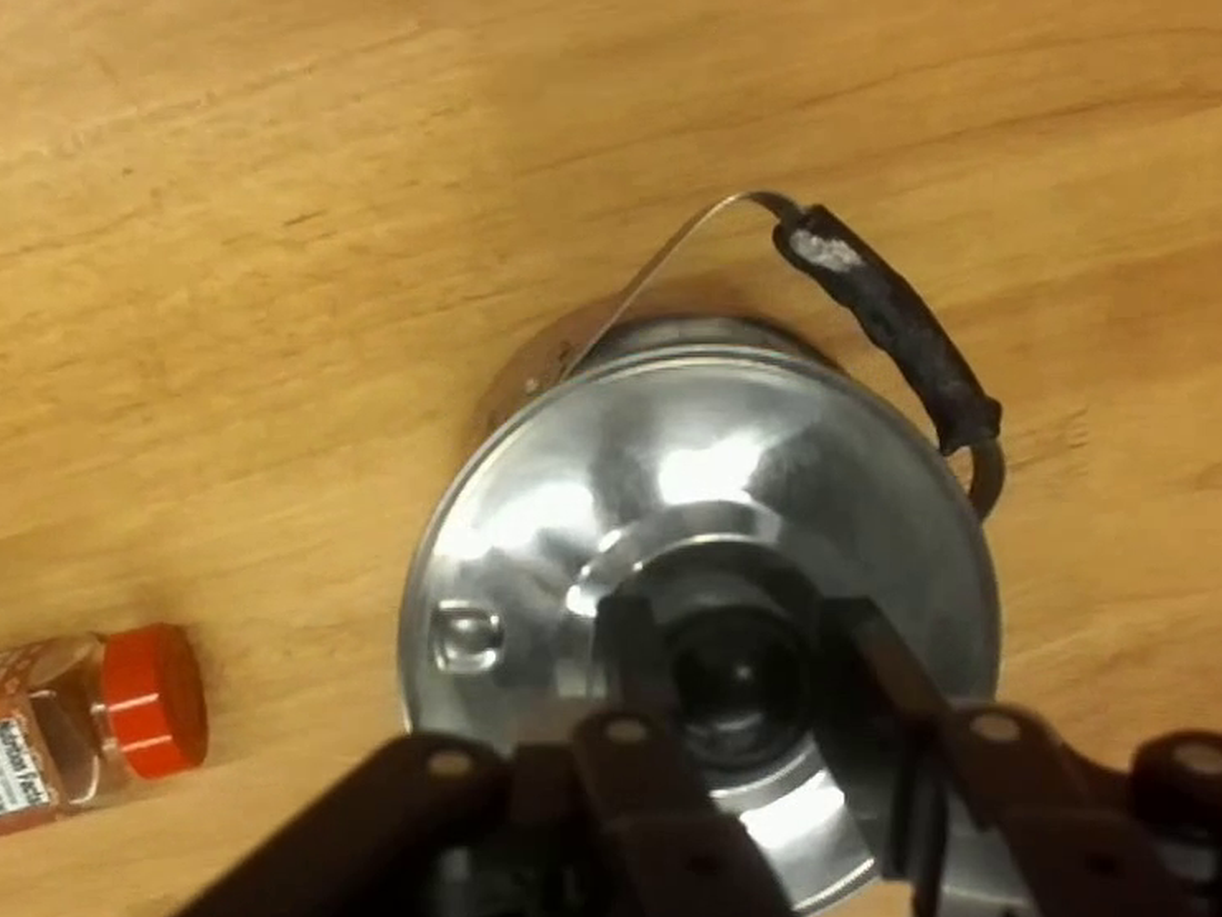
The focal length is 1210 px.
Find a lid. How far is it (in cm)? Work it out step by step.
Pixel: (147, 663)
Edges: (136, 629), (172, 773)
Size in the image = √((172 − 136)² + (773 − 629)²) = 148 px
Real size ≈ 4.2 cm
Depth = focal length × real size / size in the image = 1210 × 4.2 / 148 = 34.3 cm
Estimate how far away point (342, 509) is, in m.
0.36
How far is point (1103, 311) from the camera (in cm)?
36.7
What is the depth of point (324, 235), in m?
0.34
